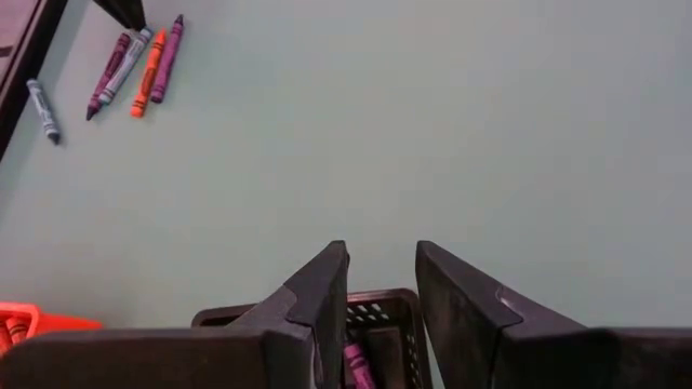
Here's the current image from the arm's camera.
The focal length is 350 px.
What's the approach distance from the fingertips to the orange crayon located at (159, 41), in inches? 9.4 inches
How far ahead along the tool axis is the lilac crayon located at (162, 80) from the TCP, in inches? 8.4 inches
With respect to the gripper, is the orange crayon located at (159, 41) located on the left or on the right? Left
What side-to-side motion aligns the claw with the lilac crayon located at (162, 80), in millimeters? 169 millimeters left
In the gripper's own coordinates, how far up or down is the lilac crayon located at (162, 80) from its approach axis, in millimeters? 48 millimeters up
